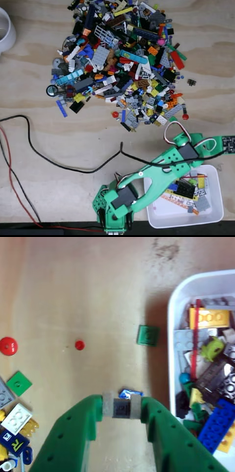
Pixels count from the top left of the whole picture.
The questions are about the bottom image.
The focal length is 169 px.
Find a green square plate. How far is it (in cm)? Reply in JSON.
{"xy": [147, 335], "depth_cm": 15.2}
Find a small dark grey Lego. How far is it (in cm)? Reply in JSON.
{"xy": [120, 409], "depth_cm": 10.7}
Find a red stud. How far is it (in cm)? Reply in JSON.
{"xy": [79, 344], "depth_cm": 16.0}
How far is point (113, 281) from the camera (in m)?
0.147
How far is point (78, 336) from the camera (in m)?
0.159
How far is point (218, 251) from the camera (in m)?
0.134
